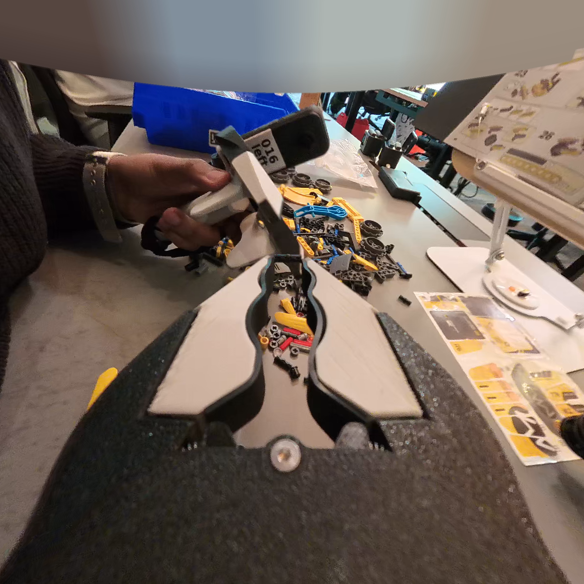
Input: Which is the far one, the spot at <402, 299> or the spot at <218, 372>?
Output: the spot at <402, 299>
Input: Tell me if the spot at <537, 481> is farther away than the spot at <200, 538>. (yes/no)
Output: yes
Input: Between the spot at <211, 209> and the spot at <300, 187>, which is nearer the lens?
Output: the spot at <211, 209>
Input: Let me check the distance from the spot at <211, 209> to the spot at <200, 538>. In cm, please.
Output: ~17.3 cm
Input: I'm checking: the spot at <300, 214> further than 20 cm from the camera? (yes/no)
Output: yes
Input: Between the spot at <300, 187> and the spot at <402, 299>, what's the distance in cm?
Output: ~27.7 cm
